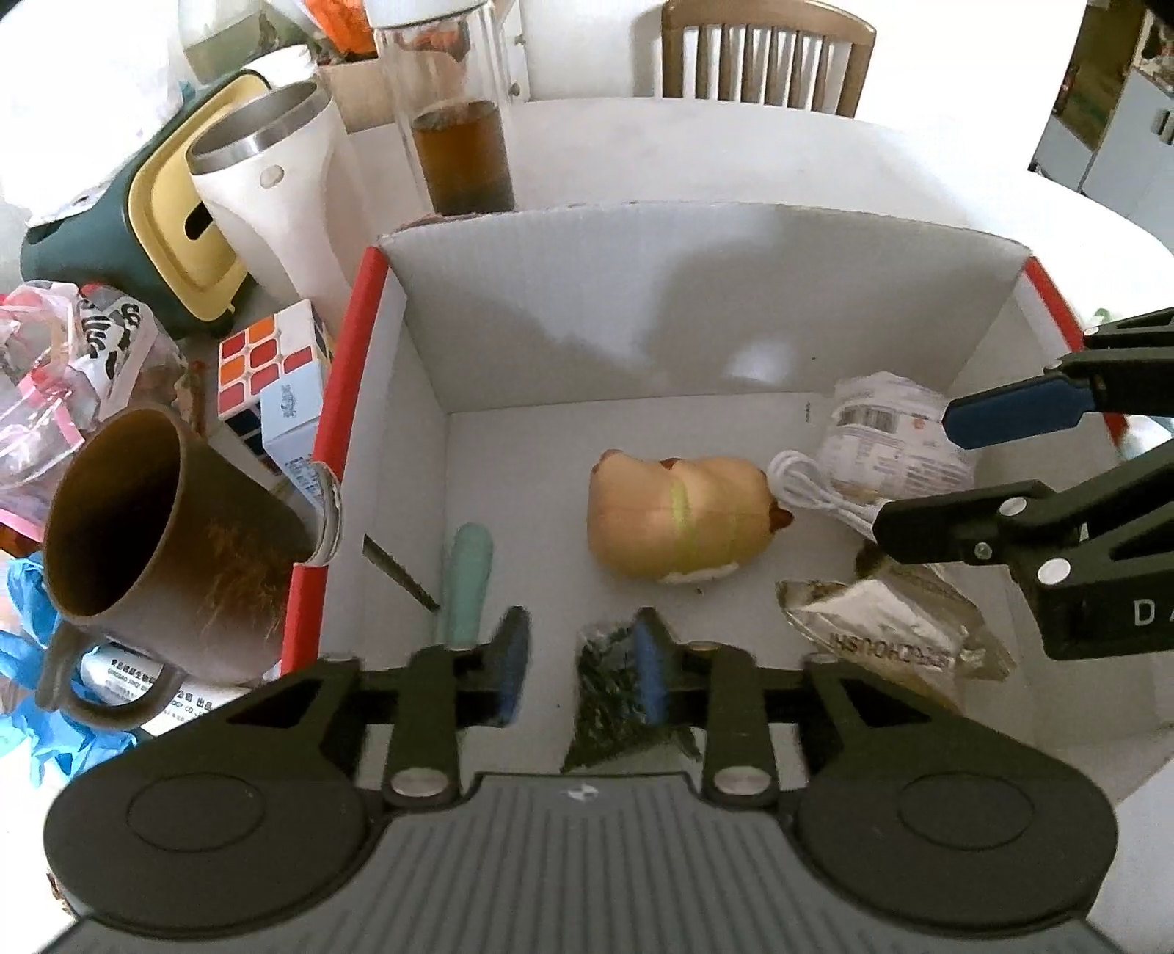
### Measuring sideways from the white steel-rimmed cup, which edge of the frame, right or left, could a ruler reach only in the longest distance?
right

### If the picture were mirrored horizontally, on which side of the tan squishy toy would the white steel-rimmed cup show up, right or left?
right

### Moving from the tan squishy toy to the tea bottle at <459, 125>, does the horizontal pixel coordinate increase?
no

